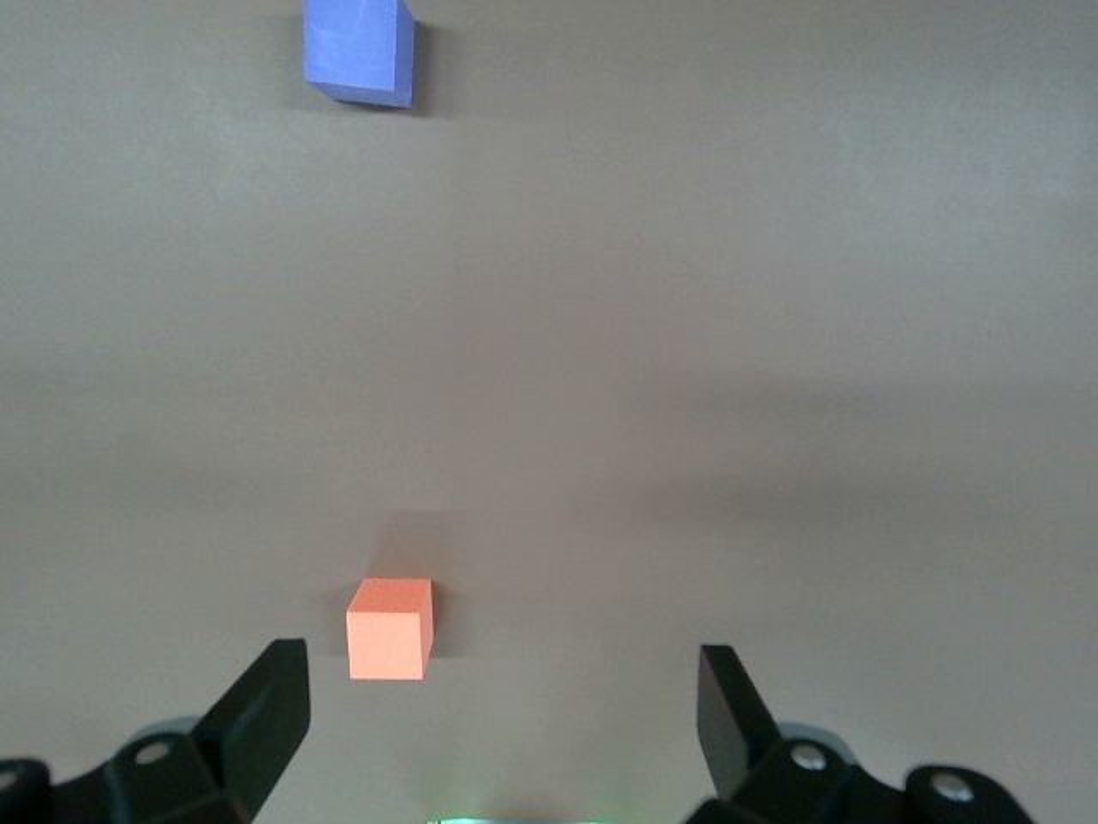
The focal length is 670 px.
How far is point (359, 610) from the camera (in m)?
0.54
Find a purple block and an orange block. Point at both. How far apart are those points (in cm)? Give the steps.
Purple block: pixel (357, 45), depth ~ 42.9 cm
Orange block: pixel (390, 630), depth ~ 54.3 cm
Difference in the image plane ~ 41.8 cm
Depth difference = 54.3 - 42.9 = 11.4 cm
Distance = sqrt(difference in the image plane**2 + depth difference**2) = sqrt(41.8**2 + 11.4**2) = 43.3 cm
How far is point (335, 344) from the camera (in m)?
0.54
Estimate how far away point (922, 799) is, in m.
0.10
